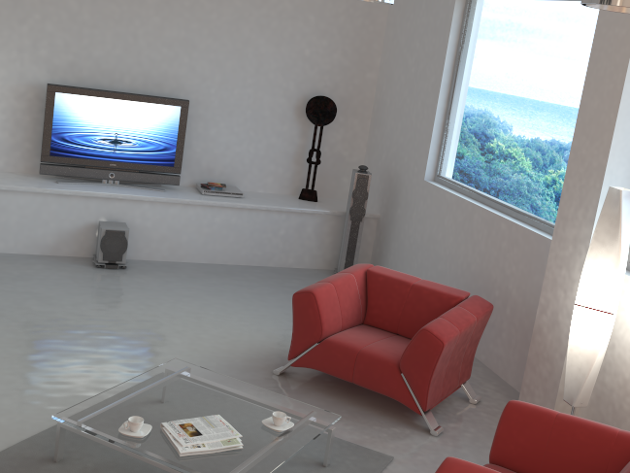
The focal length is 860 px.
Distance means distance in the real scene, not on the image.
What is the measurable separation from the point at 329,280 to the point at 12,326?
7.68 ft

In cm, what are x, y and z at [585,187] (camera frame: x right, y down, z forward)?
(177, -32, 561)

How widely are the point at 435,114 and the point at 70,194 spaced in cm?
349

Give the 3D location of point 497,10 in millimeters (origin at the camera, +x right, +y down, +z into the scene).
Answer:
(1579, -1957, 7368)

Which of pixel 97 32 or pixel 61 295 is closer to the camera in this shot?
pixel 61 295

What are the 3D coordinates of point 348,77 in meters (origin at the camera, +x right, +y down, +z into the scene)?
(0.37, -1.73, 9.26)

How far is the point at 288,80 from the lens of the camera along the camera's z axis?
357 inches

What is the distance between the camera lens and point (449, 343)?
556 centimetres

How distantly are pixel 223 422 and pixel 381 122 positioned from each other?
5.22 m

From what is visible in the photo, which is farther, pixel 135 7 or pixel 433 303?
pixel 135 7

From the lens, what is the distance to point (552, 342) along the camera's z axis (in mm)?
5857

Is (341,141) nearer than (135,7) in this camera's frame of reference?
No

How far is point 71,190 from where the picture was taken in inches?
315

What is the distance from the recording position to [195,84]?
8757 millimetres

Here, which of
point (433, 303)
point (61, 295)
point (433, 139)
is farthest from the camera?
point (433, 139)

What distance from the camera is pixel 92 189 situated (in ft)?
26.8

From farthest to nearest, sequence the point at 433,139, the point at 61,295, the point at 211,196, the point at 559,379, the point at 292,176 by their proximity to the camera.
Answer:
the point at 292,176
the point at 211,196
the point at 433,139
the point at 61,295
the point at 559,379

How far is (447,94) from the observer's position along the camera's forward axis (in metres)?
8.04

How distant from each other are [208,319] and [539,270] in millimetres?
2670

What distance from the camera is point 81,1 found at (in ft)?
26.9

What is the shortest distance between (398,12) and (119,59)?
9.57 feet

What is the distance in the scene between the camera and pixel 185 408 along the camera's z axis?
479 cm

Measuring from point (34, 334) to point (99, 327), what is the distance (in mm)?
501
